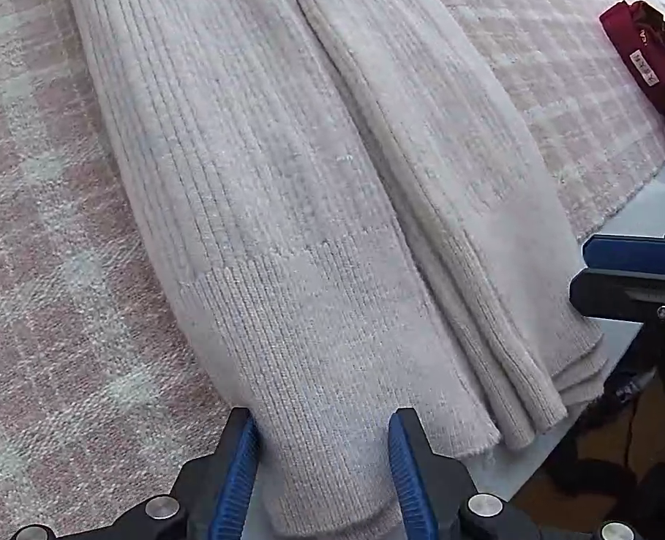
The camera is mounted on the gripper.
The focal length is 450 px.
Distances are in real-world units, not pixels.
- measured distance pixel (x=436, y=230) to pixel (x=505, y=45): 16.9 cm
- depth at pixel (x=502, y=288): 15.6 cm
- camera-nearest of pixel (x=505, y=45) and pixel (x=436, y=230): pixel (x=436, y=230)
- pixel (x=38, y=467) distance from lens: 10.0 cm
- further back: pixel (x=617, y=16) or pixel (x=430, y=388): pixel (x=617, y=16)
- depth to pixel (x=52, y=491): 9.9 cm
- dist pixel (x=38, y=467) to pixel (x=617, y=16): 53.6 cm
